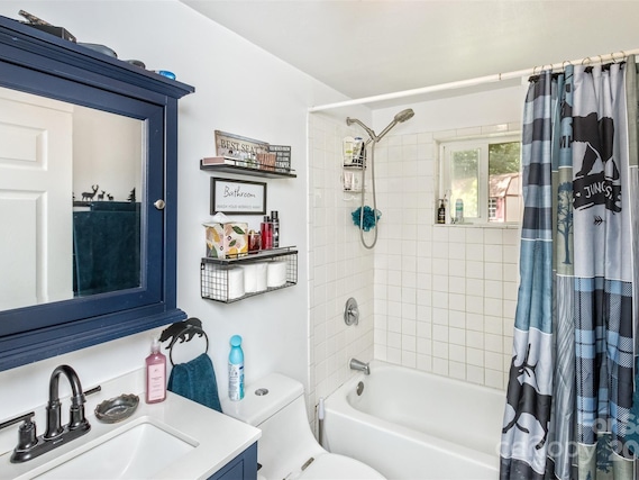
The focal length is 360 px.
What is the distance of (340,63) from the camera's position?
1.92 m

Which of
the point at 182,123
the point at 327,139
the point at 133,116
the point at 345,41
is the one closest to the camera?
the point at 133,116

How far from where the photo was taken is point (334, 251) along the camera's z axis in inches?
91.3

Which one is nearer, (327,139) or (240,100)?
(240,100)

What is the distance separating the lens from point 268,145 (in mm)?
1767

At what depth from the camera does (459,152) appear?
8.36 ft

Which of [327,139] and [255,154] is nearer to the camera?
[255,154]

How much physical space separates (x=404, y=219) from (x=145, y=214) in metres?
1.91

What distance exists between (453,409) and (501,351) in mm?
515

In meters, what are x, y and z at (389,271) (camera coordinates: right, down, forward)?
(0.53, 0.24, 2.74)

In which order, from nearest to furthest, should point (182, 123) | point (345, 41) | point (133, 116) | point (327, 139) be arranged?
point (133, 116)
point (182, 123)
point (345, 41)
point (327, 139)

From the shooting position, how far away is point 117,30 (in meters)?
1.20

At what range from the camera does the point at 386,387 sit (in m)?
2.62

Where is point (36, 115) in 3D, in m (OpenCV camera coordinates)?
(-0.70, -0.31, 0.92)

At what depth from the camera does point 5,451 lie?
3.26ft

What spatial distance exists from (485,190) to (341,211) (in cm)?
102

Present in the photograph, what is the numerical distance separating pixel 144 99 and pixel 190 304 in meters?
0.76

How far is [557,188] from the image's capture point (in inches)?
52.4

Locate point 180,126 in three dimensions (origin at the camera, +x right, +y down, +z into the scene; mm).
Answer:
(-531, -434, 1408)

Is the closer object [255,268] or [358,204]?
[255,268]

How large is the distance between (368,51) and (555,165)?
1.01 meters

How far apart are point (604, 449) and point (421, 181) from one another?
69.5 inches

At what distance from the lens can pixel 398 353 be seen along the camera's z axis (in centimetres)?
272
